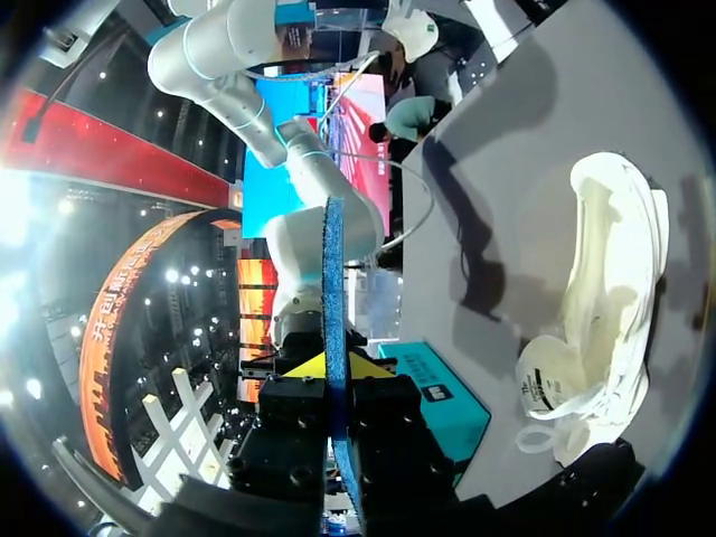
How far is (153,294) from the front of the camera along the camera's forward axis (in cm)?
385.5

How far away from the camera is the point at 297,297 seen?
289mm

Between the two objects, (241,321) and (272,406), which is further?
(241,321)

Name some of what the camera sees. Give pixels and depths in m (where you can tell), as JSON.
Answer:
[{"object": "shoe", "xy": [610, 291]}, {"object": "insole", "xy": [332, 291], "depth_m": 0.090}]

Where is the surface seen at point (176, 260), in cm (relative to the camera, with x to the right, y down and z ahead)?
(-409.9, -15.1, 457.8)

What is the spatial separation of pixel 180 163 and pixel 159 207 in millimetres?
1118

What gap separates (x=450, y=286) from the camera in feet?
1.70

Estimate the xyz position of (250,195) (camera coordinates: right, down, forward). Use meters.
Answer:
(-0.927, -0.673, 2.037)

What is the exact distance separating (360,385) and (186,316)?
6592mm

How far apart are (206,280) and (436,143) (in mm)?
6839

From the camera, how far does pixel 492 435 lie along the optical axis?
0.919 ft

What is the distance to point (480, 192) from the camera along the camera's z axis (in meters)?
0.38

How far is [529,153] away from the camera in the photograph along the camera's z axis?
0.765 feet

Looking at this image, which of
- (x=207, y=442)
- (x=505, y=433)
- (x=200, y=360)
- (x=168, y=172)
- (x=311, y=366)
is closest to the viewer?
(x=311, y=366)

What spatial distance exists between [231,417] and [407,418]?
8.45 metres

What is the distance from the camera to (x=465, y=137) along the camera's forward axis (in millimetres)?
396

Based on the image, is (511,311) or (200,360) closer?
(511,311)

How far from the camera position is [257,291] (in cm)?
679.6
